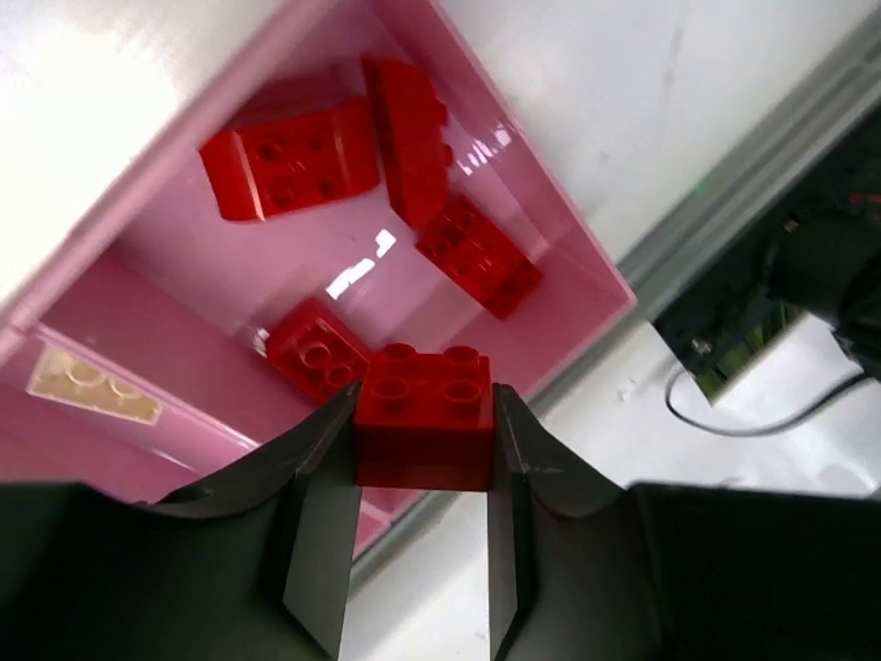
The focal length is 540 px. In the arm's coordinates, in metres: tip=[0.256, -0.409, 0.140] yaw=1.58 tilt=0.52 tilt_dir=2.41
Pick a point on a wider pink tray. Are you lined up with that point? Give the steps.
Wider pink tray: pixel (167, 309)
Where the gripper would land: (418, 396)
Gap right in the picture ~ -0.073 m
Gap up in the picture ~ -0.010 m (measured in the arm's xy plane; from this camera angle, the point appears above the landing spot)
Picture right, in the arm's axes = (cos(yaw), sin(yaw)) = (cos(1.58), sin(1.58)) = (-0.009, 1.000)
Picture up, in the arm's axes = (-sin(yaw), cos(yaw)) = (-1.000, -0.009)
Move = gap right * picture right + gap up * picture up = -0.073 * (-0.009, 1.000) + (-0.010) * (-1.000, -0.009) = (0.011, -0.073) m
Goal = tip + move = (0.256, -0.409) + (0.011, -0.073) = (0.267, -0.482) m
Distance to move = sqrt(0.011**2 + (-0.073)**2) = 0.074 m
Lined up (within 0.02 m)? 0.074 >= 0.02, so no
